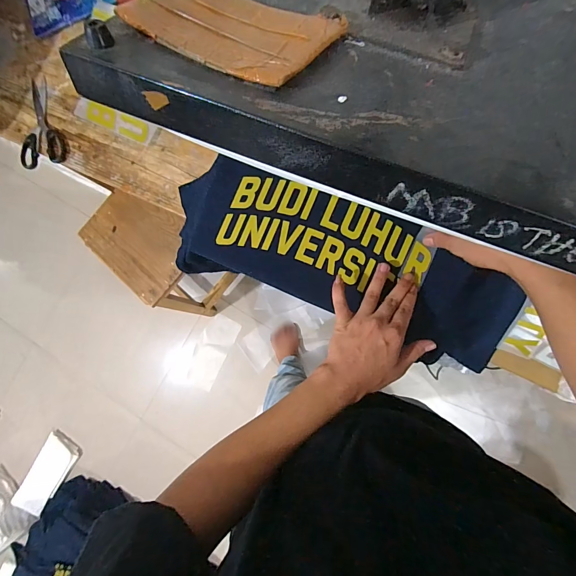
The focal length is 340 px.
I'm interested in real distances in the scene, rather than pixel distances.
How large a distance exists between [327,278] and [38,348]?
164.0 centimetres

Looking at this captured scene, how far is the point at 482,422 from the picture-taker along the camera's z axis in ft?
4.00

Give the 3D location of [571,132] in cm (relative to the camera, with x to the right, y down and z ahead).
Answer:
(20.0, -11.0, 24.2)

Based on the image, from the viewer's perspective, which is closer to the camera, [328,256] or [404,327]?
[404,327]

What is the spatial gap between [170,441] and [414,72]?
1.49 m

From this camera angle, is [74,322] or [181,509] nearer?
[181,509]

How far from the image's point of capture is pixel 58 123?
682 millimetres

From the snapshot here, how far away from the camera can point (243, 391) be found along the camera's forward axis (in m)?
1.36

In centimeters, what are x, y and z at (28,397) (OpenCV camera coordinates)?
(-116.2, 49.1, 153.3)

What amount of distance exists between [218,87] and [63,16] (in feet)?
2.40

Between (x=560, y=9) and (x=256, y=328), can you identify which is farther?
(x=256, y=328)

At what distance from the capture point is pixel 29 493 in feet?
4.59

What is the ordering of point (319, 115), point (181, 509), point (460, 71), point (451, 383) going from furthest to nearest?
point (451, 383), point (181, 509), point (460, 71), point (319, 115)

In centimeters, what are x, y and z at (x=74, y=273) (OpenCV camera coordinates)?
(-99.1, -6.7, 158.5)

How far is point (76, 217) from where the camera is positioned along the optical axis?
1531mm

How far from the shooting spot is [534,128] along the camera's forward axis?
0.24m

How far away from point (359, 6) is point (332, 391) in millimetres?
383

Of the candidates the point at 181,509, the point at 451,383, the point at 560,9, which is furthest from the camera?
the point at 451,383

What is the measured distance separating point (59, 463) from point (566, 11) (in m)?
1.91

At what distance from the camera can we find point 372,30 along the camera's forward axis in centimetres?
28.6

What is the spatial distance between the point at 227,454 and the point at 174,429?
46.55 inches

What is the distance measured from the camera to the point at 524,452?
1.17m

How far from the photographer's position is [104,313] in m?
1.57
